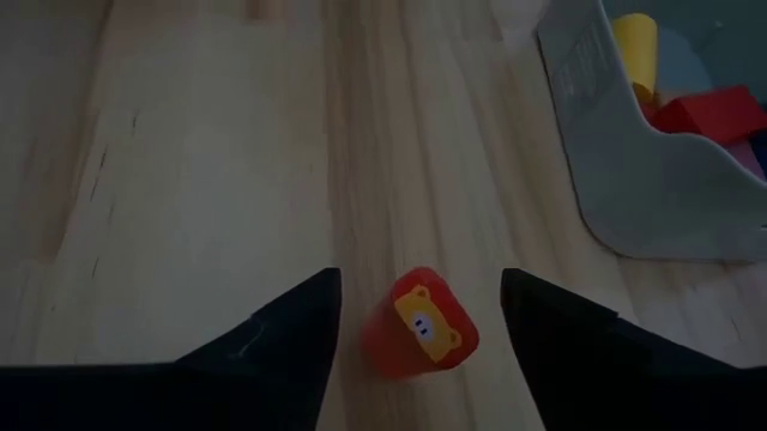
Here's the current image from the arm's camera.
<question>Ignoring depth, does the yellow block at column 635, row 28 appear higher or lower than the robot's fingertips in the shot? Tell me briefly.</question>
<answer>In the shot, the yellow block at column 635, row 28 appears higher than the robot's fingertips.</answer>
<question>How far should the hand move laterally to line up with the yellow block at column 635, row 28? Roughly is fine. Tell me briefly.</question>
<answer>5 in right to line up with the yellow block at column 635, row 28.</answer>
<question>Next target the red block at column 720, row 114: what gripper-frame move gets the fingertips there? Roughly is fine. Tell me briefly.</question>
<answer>Move the gripper 7 in right, 1 in up and 5 in forward.</answer>
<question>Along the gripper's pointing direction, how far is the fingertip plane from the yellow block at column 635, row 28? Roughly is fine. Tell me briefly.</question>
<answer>6 in from the fingertips.</answer>
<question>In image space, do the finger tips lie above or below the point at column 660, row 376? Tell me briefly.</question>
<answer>The finger tips appear above the point at column 660, row 376 in the picture.</answer>
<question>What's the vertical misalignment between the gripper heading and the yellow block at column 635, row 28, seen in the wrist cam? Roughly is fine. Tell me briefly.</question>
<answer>Move 3 in up.</answer>
